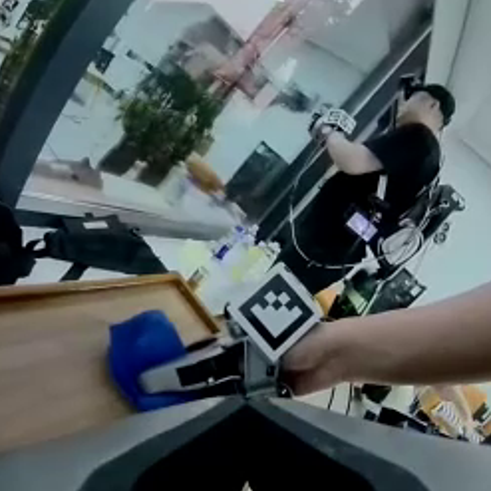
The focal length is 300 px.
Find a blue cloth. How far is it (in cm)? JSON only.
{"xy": [146, 340], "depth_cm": 29.7}
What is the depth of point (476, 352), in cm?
22.4
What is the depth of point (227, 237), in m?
1.470
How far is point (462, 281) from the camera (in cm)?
295.5
